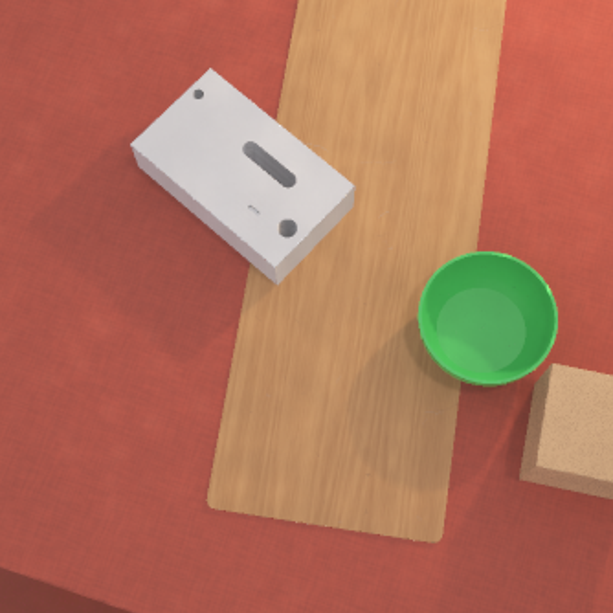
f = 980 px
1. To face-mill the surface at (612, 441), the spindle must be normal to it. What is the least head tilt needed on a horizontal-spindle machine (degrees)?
Approx. 90°
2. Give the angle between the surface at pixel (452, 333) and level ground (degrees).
Approx. 0°
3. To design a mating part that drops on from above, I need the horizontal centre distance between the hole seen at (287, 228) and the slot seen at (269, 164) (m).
Approx. 0.06 m
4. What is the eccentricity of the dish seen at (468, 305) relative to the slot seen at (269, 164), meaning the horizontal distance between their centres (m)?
Approx. 0.24 m
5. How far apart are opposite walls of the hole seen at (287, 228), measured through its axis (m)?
Approx. 0.02 m
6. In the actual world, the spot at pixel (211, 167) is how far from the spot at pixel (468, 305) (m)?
Approx. 0.26 m
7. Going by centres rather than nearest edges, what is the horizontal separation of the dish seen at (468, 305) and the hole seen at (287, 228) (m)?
Approx. 0.19 m
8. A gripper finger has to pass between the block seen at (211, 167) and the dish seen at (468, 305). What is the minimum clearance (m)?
Approx. 0.11 m
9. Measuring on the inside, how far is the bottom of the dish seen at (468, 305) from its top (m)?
Approx. 0.04 m
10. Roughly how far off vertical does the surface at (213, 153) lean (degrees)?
Approx. 90°
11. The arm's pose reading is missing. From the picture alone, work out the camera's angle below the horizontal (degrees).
Approx. 71°
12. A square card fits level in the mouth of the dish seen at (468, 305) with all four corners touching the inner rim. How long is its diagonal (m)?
Approx. 0.11 m
